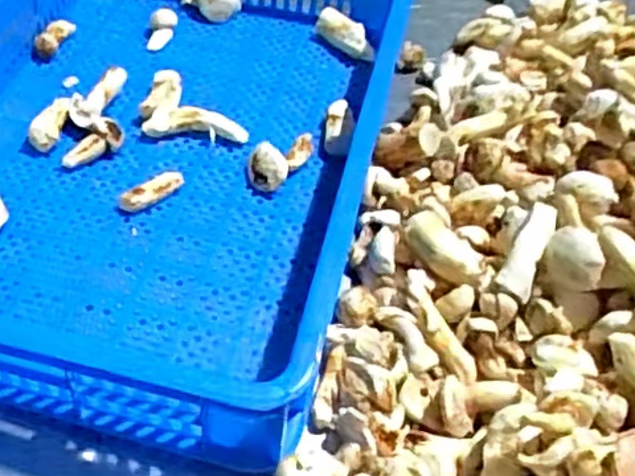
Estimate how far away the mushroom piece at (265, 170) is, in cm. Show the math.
Edges: (267, 140), (267, 193)
Physical span: about 4.8 cm
Span in the image = 193 - 140 = 53 px
Focal length: about 770 px
Depth = focal length * physical span / span in the image = 770 * 4.8 / 53 = 69.7 cm
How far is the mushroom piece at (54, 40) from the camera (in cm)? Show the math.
Edges: (69, 21), (36, 54)
Physical span: about 5.3 cm
Span in the image = sqrt((69 - 36)^2 + (54 - 21)^2) = 47 px
Depth = focal length * physical span / span in the image = 770 * 5.3 / 47 = 86.8 cm
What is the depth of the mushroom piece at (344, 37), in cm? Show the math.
Edges: (317, 18), (373, 51)
Physical span: about 7.4 cm
Span in the image = sqrt((373 - 317)^2 + (51 - 18)^2) = 65 px
Depth = focal length * physical span / span in the image = 770 * 7.4 / 65 = 87.7 cm
